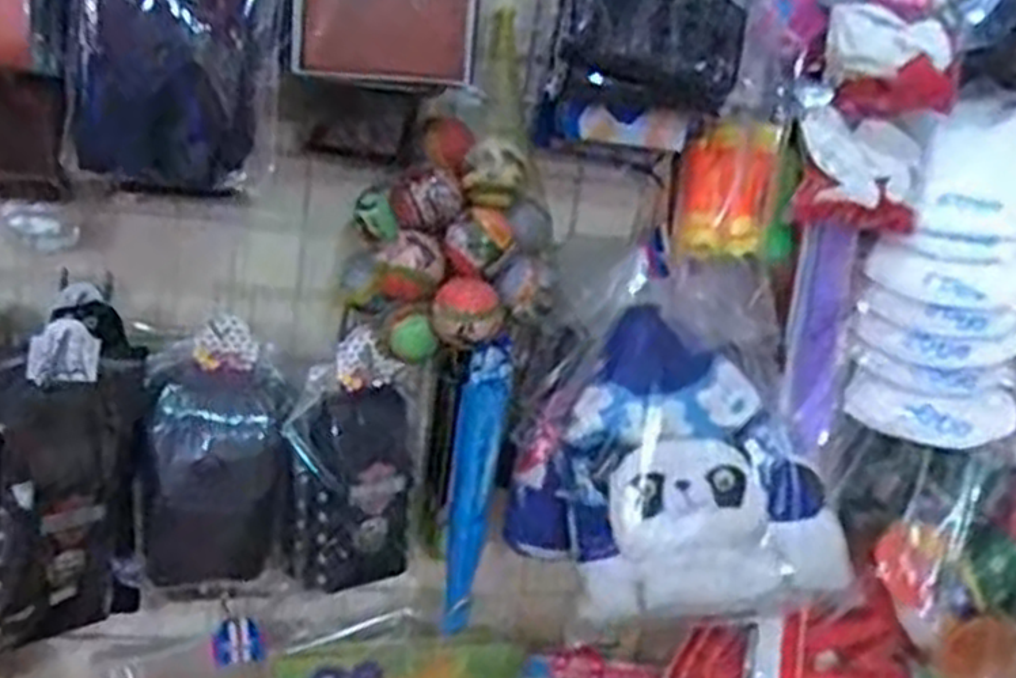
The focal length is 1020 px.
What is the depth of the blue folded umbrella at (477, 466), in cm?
84.8
